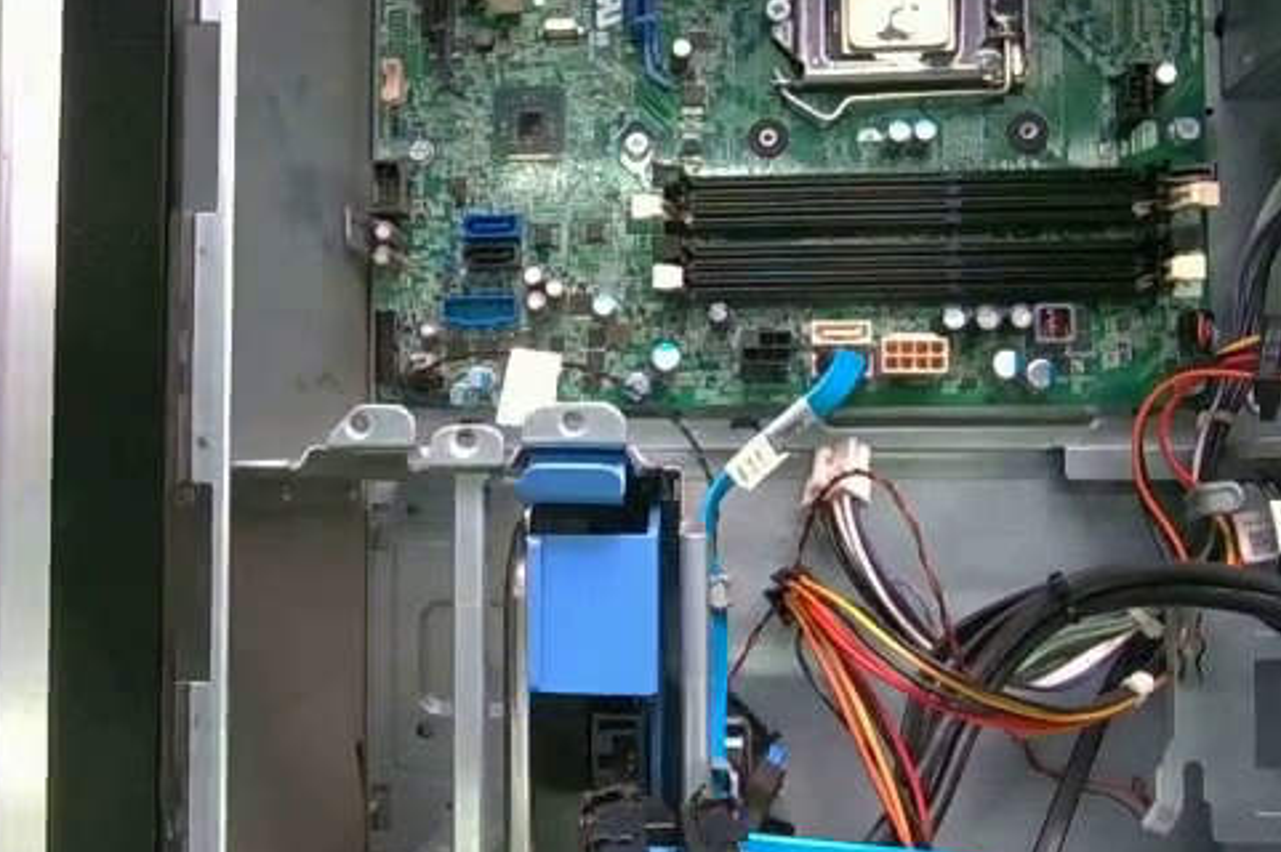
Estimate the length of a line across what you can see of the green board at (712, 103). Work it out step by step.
True span ≈ 24.5 cm
Endpoints: (379, 103), (1202, 103)
Span in pixels = 1202 - 379 = 823 px
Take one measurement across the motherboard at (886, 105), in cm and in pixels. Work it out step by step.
True span ≈ 24.7 cm
Endpoints: (376, 105), (1205, 105)
Span in pixels = 1205 - 376 = 829 px
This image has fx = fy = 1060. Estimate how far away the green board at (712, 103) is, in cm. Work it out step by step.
Distance from the camera = focal length × true span / span in pixels = 1060 × 24.5 / 823 = 31.6 cm
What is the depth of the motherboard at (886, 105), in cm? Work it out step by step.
Distance from the camera = focal length × true span / span in pixels = 1060 × 24.7 / 829 = 31.6 cm
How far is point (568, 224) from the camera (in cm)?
32.2
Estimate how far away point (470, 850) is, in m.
0.180
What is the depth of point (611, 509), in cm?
17.9
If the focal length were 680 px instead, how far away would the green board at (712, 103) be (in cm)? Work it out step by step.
Distance from the camera = focal length × true span / span in pixels = 680 × 24.5 / 823 = 20.2 cm
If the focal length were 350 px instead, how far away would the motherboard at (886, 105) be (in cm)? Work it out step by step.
Distance from the camera = focal length × true span / span in pixels = 350 × 24.7 / 829 = 10.4 cm
